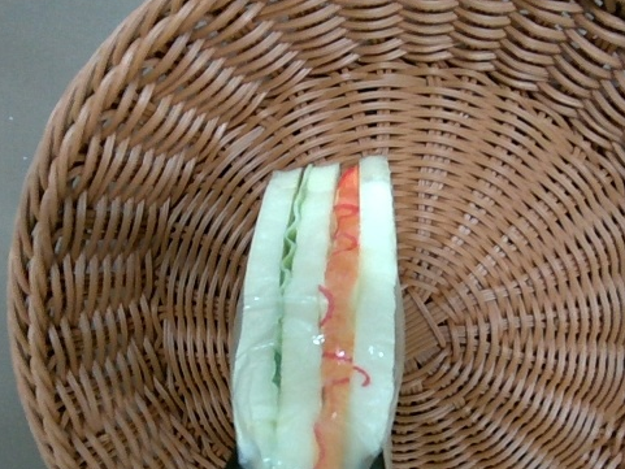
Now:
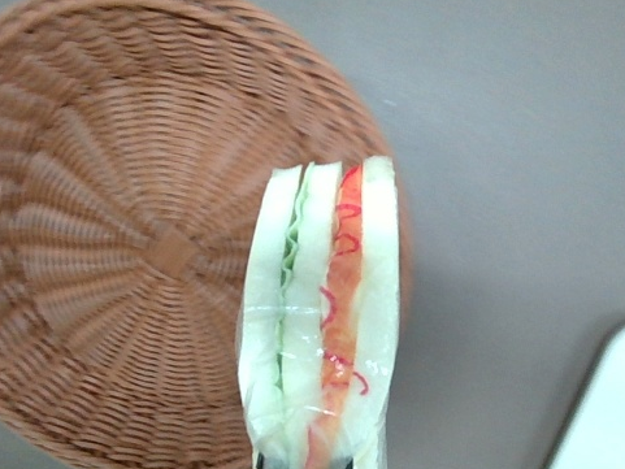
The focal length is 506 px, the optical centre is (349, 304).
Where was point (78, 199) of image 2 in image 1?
hidden
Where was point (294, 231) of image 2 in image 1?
moved
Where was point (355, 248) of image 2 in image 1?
moved
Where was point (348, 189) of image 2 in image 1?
moved
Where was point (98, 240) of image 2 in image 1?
hidden
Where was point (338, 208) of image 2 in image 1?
moved
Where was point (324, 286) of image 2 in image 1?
moved
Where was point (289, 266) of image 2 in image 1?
moved
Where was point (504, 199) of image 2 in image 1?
out of view
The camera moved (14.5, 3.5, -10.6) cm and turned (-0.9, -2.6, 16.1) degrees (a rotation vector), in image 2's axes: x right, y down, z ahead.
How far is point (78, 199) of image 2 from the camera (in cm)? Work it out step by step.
Same point in image 1: hidden, so can't triangulate
Estimated depth ~ 32.3 cm
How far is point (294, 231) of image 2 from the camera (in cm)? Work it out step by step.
Same point in image 1: it moved, so can't triangulate
Estimated depth ~ 17.3 cm
